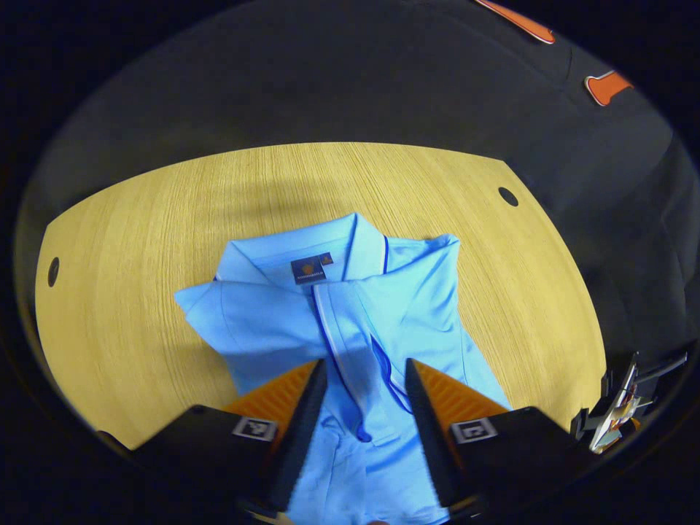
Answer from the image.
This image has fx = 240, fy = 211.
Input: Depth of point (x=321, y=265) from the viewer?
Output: It's roughly 8.7 inches from the lens.
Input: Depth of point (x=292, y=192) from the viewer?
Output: It's roughly 10.7 inches from the lens.
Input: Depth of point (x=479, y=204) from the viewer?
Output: It's roughly 13.4 inches from the lens.
